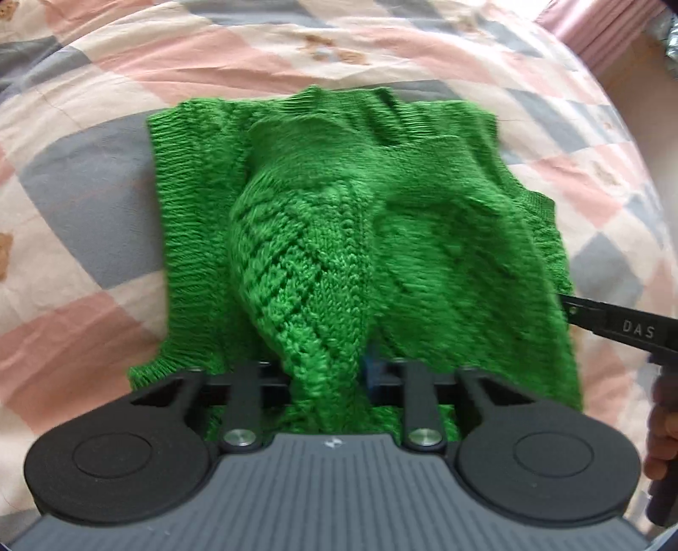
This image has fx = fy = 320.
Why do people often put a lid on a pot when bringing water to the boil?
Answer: A lid traps heat and steam, so the water boils sooner.
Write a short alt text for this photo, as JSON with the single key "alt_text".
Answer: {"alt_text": "A robot gripper pinching a green knitted garment on a bed with a pink, grey and cream diamond-patterned cover"}
The patchwork bedspread seen at (85,199) is how far from the camera? Measure in centimeters. Use a full sentence.
Answer: From where the picture was taken, the patchwork bedspread seen at (85,199) is about 14.6 cm away.
Check whether the spot at pixel (208,510) lies at a greater depth than the spot at pixel (386,259). Reply YES or NO.
Answer: NO
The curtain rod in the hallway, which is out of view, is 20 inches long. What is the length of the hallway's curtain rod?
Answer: 20 inches
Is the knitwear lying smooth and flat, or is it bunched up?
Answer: It is bunched up, with a raised fold between the gripper's jaws.
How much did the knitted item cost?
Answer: Can't tell from the photo.
how far is the spot at pixel (268,49) from the spot at pixel (105,190) in real life
Measure in centimeters. Use a full sentence.
Answer: The Euclidean distance from the spot at pixel (105,190) to the spot at pixel (268,49) measures 20.1 cm.
